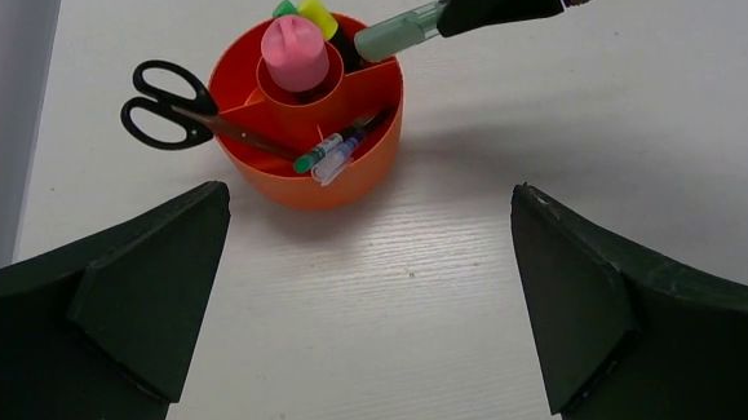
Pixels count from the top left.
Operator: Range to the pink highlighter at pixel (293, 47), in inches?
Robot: Roughly 12.7 inches.
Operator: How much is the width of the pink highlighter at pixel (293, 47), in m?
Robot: About 0.047 metres across.
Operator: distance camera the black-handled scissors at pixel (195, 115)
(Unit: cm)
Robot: It's 35.4 centimetres away.
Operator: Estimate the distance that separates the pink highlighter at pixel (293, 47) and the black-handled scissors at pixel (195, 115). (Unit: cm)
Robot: Close to 9.1 centimetres.
